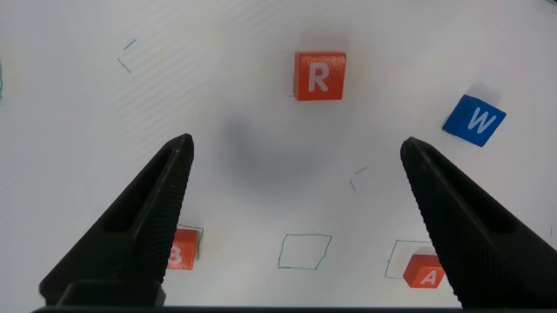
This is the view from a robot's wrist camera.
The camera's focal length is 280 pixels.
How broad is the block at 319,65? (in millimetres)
About 30 mm.
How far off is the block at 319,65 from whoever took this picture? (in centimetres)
About 17.0 cm.
